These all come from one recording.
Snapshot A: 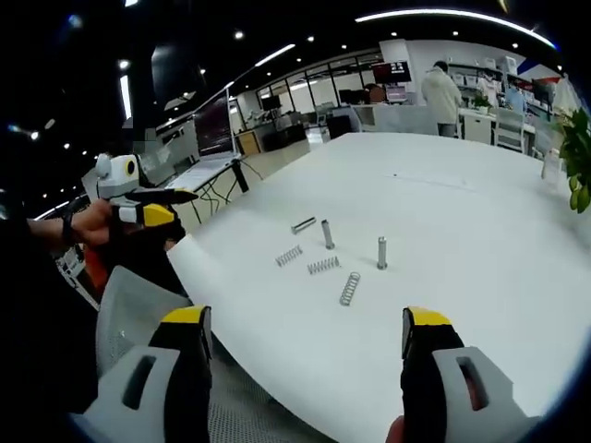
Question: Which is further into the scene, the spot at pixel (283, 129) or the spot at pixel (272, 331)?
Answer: the spot at pixel (283, 129)

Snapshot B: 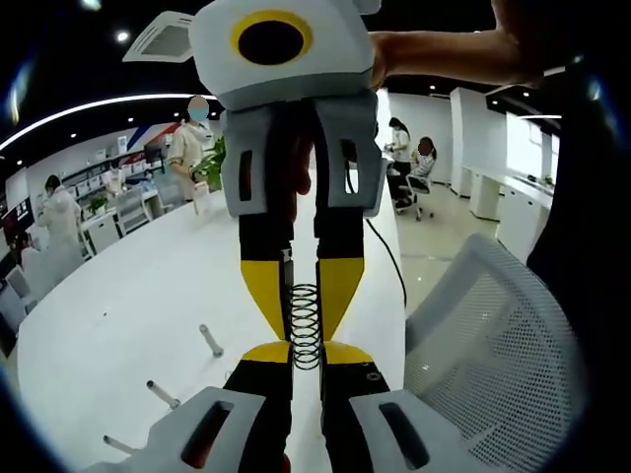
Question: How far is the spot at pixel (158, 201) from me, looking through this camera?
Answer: approximately 2.322 meters

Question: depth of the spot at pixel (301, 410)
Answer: approximately 0.176 meters

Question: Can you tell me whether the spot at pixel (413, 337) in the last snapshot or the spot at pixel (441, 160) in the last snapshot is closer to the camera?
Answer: the spot at pixel (413, 337) in the last snapshot

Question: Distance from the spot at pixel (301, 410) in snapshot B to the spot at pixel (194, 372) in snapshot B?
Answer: approximately 0.153 meters

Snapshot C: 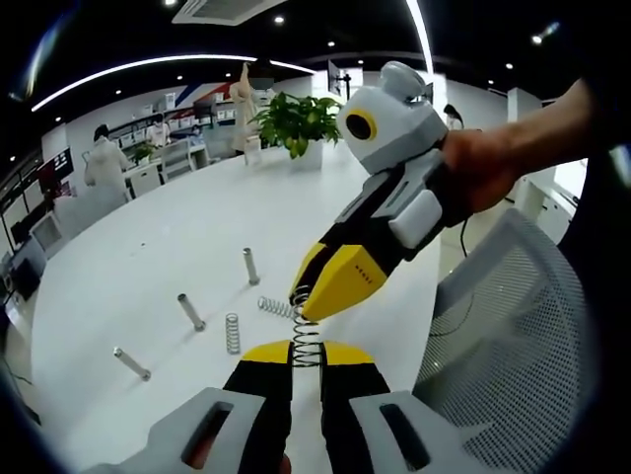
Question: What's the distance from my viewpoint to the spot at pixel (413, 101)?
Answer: approximately 0.111 meters

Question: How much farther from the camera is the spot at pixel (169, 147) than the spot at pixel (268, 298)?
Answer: approximately 1.865 meters

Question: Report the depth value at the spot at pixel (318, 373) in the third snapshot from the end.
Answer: approximately 0.184 meters

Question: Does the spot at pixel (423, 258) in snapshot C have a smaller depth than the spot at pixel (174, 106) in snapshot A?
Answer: yes

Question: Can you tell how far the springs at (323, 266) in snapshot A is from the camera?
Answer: approximately 0.326 meters

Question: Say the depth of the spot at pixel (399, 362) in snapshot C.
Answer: approximately 0.186 meters

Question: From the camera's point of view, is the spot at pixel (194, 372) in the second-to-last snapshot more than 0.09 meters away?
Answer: yes

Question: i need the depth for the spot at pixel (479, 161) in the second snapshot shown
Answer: approximately 3.218 meters

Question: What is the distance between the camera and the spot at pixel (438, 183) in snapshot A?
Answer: approximately 0.436 meters

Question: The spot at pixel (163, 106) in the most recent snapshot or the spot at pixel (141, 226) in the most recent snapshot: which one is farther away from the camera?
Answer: the spot at pixel (163, 106) in the most recent snapshot

